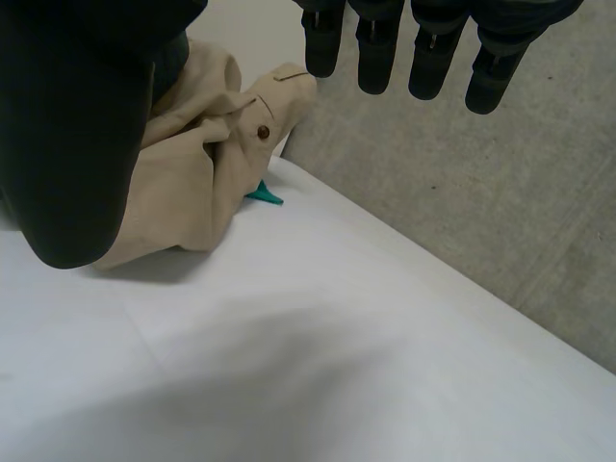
If you measured from the camera, would the beige garment @ 183,183 or the surface at 273,71 be closer?

beige garment @ 183,183

distance from camera to the surface at 229,425, in centimetres? Number only.

16.9

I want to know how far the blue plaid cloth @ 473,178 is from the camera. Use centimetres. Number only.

Can't see any blue plaid cloth.

